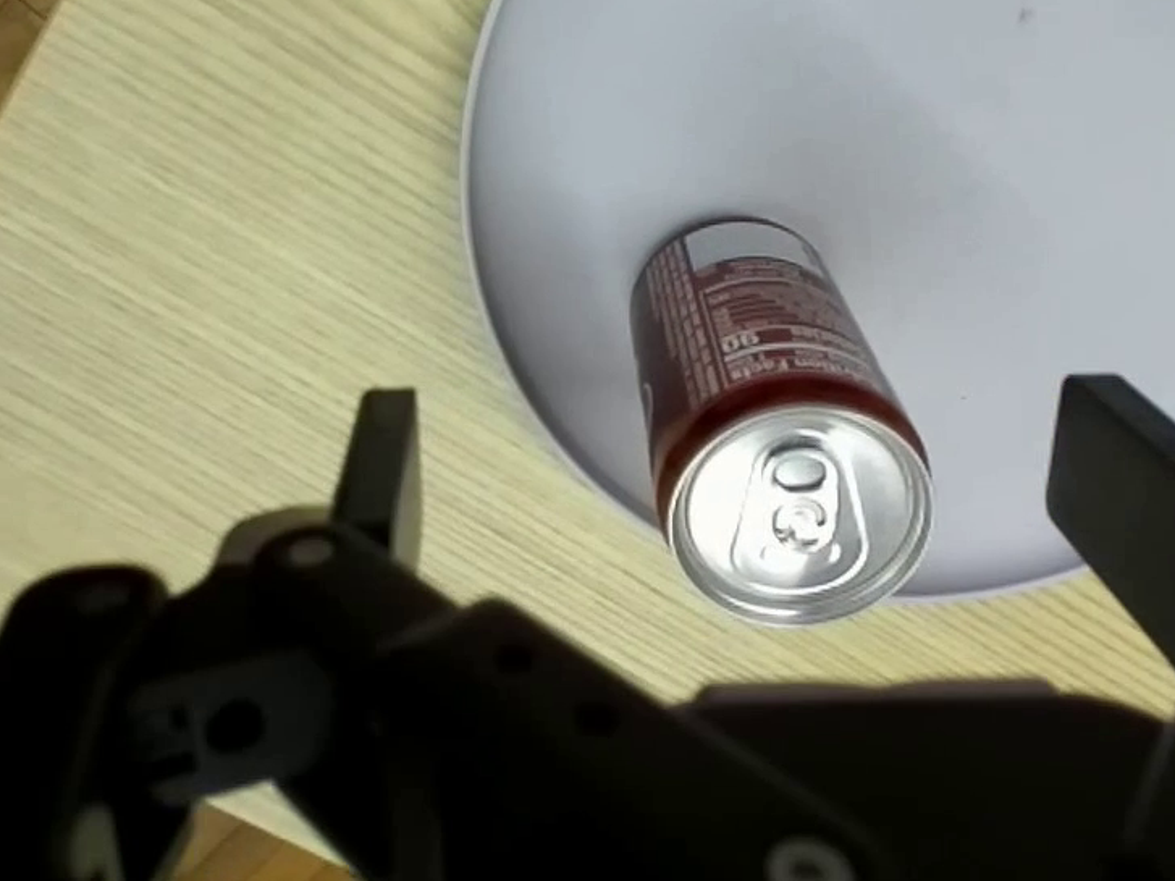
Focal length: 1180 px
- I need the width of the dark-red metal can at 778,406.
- Approximately 2.1 inches
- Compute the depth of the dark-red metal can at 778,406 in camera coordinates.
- Approximately 9.1 inches
